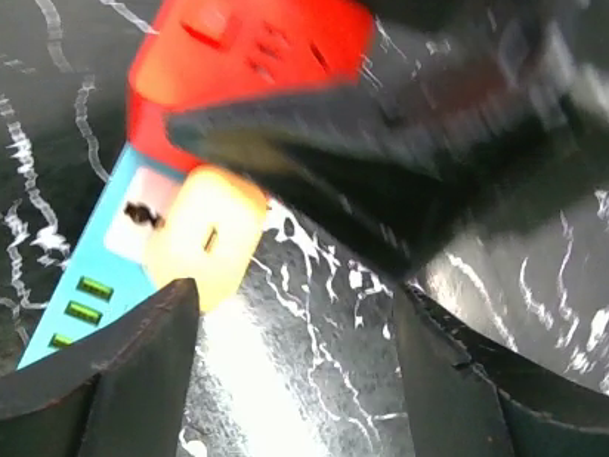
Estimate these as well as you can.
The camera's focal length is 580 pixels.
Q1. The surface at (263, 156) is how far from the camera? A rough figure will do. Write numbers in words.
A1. Fifteen centimetres

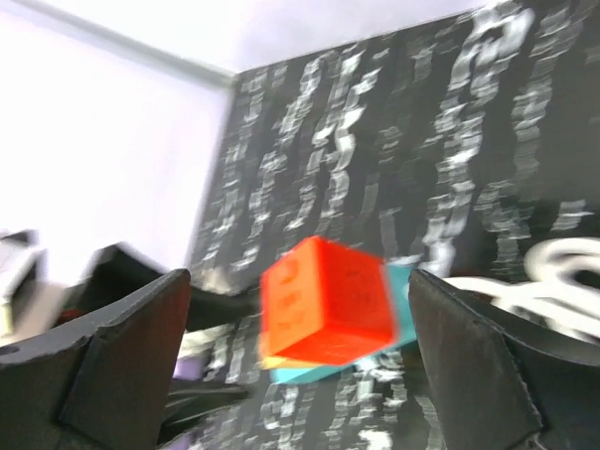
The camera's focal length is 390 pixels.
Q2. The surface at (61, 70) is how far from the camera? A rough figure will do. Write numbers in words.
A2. Sixty-one centimetres

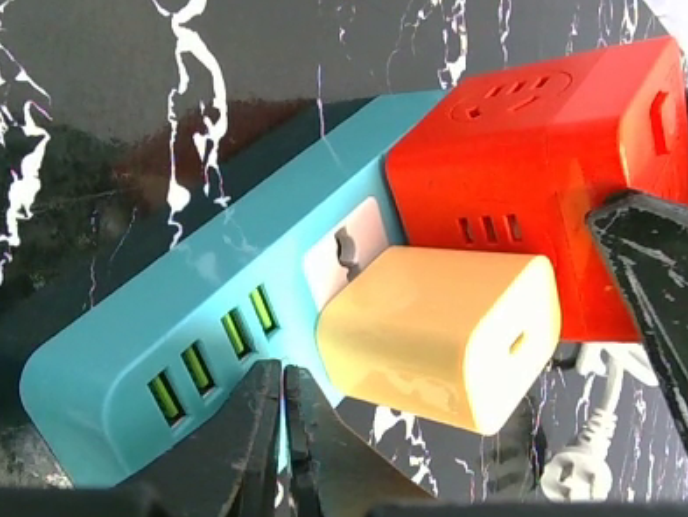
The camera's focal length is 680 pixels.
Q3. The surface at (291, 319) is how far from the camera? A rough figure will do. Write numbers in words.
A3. Sixteen centimetres

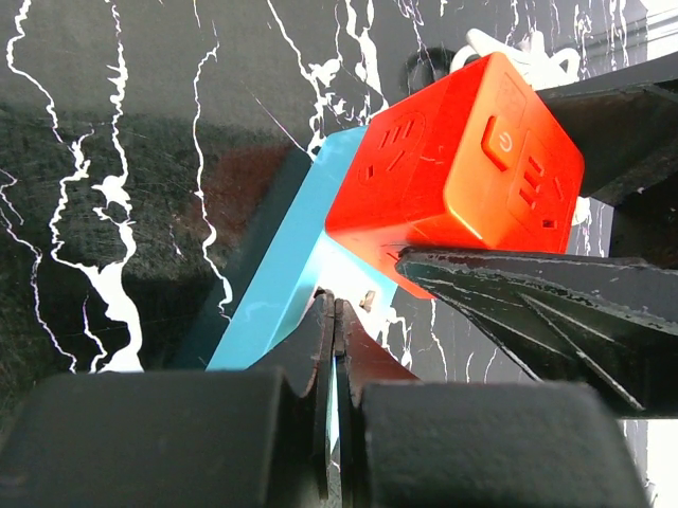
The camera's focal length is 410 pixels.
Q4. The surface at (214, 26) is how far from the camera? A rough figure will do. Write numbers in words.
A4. Sixteen centimetres

